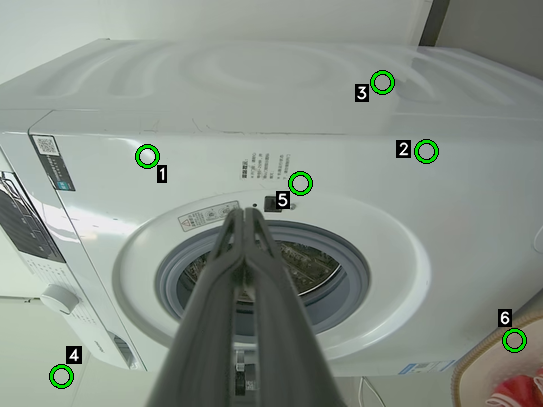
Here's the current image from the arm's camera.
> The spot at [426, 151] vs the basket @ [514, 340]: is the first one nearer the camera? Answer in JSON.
{"estimate": true}
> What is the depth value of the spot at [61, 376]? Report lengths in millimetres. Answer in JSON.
{"estimate_mm": 1020}
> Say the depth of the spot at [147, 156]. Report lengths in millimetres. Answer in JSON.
{"estimate_mm": 263}
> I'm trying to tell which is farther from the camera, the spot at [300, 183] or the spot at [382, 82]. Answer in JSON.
{"estimate": "spot at [382, 82]"}
